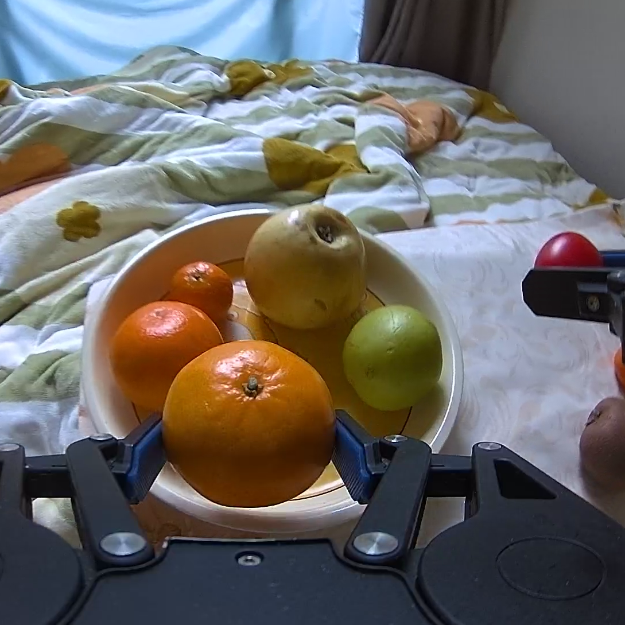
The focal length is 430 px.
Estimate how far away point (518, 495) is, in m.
0.078
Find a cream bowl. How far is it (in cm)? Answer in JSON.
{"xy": [100, 317], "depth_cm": 22.0}
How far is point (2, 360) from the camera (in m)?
0.461
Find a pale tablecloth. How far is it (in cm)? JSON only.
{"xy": [507, 336], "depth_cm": 25.4}
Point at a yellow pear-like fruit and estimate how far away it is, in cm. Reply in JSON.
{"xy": [303, 266], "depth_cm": 21.1}
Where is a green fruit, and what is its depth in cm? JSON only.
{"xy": [393, 356], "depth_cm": 18.5}
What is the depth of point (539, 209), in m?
0.574
